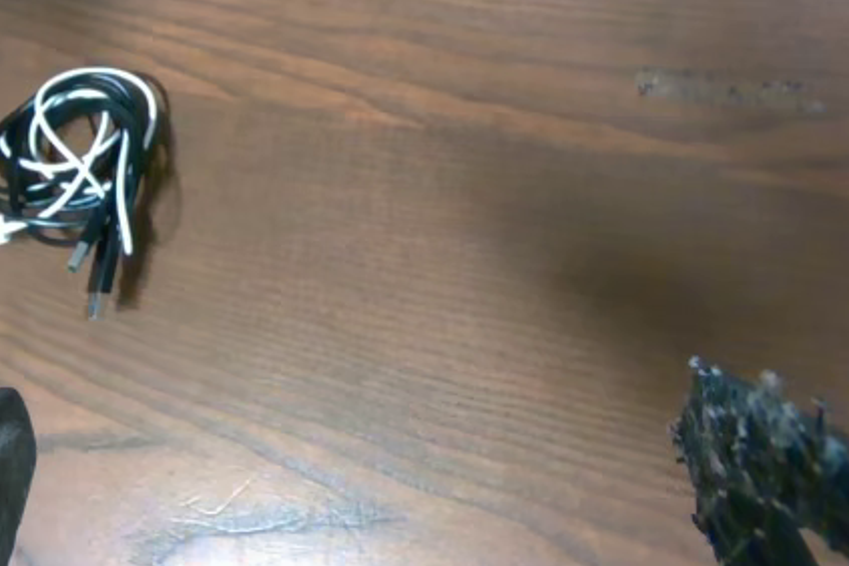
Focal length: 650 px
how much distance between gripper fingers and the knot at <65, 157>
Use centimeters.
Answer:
28.8 centimeters
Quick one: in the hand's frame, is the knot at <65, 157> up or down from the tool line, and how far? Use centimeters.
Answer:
down by 4.2 centimeters
